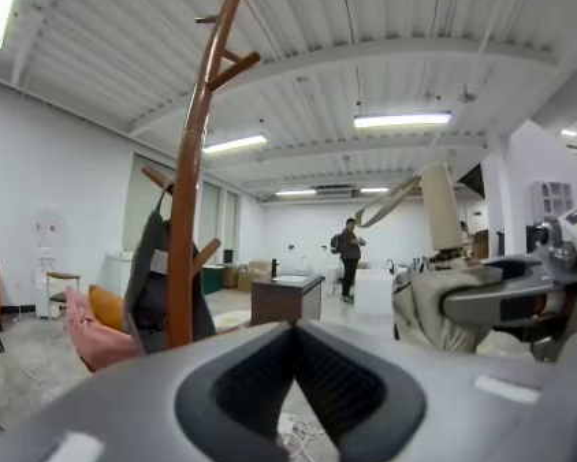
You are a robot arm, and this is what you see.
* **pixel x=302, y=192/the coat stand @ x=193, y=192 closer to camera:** The coat stand @ x=193, y=192.
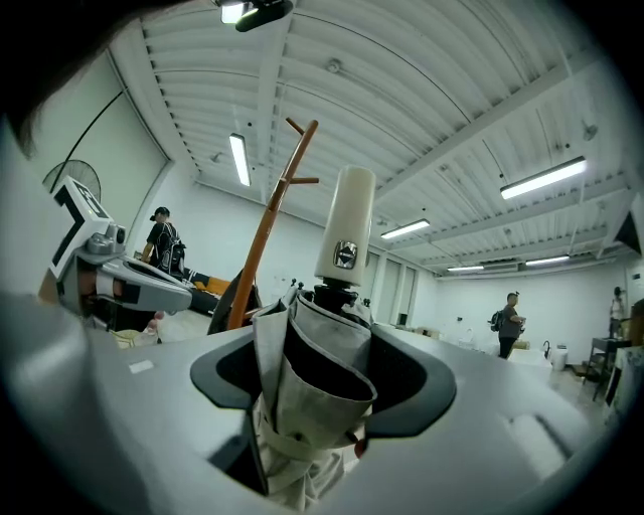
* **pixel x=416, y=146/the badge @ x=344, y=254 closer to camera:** The badge @ x=344, y=254.
